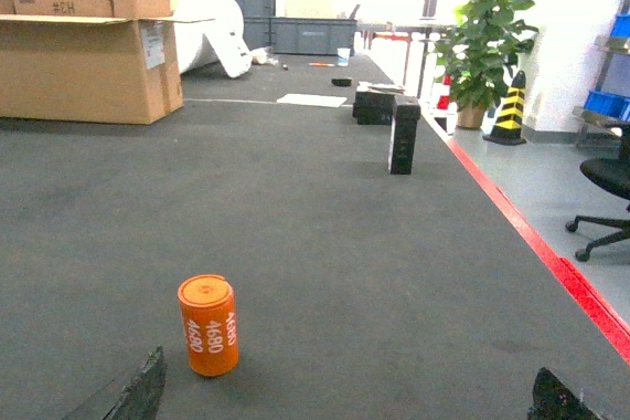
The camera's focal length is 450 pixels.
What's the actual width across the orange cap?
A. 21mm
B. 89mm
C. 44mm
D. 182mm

C

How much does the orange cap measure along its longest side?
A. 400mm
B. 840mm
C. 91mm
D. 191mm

C

